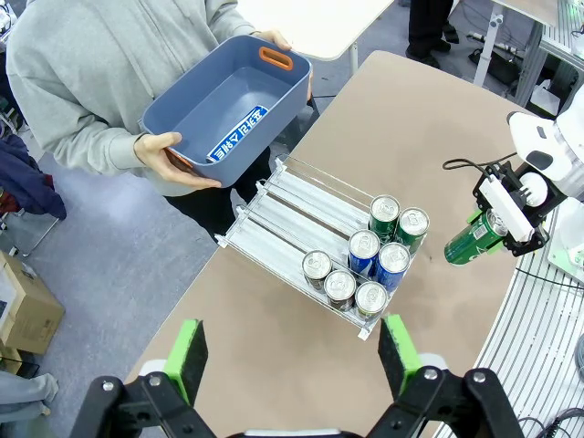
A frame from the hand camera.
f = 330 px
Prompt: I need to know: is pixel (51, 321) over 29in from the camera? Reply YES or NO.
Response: YES

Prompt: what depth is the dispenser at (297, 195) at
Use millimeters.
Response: Close to 743mm.

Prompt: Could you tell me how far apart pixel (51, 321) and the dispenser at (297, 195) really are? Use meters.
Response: About 1.87m.

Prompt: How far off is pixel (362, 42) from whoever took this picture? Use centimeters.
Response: Somewhere near 228cm.

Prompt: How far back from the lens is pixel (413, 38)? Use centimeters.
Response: 190cm from the camera.

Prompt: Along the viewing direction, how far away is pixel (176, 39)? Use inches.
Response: 21in or so.

